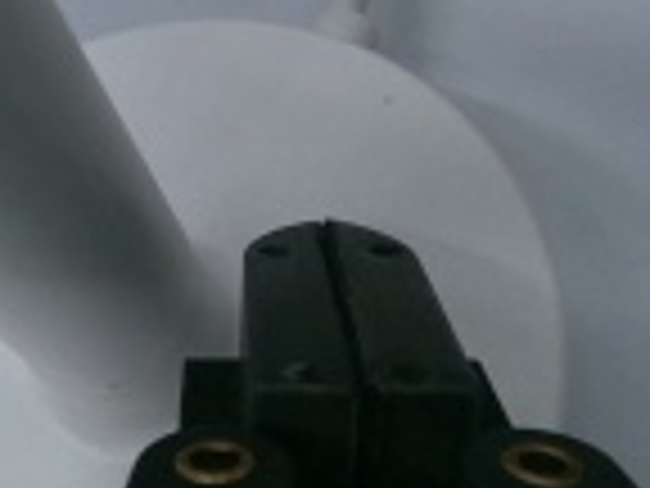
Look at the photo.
Distance of point (259, 219) from the lens? Give it in inches. 4.9
Does the gap between the lens and point (236, 404) exceed 7.9in? Yes or no? No
What's the range from the camera to point (304, 187)? Give it in inches. 4.9
Is point (349, 431) less than 1.3in from the camera? Yes or no? No
